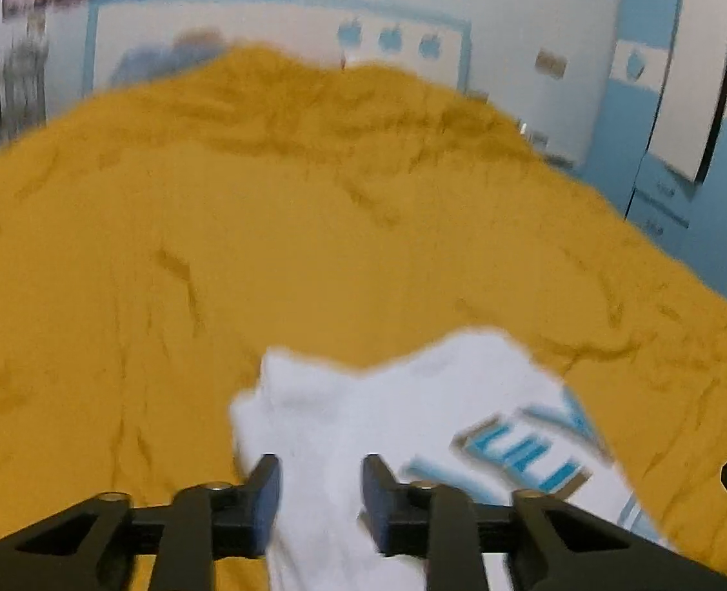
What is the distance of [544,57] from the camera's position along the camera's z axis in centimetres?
191.9

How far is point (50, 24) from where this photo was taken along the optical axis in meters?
1.49

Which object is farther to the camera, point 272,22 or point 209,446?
point 272,22

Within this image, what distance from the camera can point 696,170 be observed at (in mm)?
1499

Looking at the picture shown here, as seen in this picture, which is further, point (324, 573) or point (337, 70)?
point (337, 70)

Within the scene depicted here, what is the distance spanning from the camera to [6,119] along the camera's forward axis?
145.6 centimetres

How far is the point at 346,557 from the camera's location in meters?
0.21

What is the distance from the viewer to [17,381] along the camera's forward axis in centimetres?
31.0

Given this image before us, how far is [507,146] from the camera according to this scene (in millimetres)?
1482

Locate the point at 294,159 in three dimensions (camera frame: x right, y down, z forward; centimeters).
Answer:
(-14.2, -29.2, 99.1)

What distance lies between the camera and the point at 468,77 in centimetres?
192.3

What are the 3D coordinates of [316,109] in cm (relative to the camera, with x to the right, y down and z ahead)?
(-13.0, -56.0, 135.8)

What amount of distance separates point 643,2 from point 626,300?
1.96 meters

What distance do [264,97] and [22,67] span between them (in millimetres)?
1023

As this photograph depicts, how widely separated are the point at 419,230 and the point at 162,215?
1.225ft

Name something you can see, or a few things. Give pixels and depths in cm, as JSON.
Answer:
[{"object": "mustard-yellow bedspread", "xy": [124, 243], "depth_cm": 54.9}]

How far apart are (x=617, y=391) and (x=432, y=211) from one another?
1.465 ft
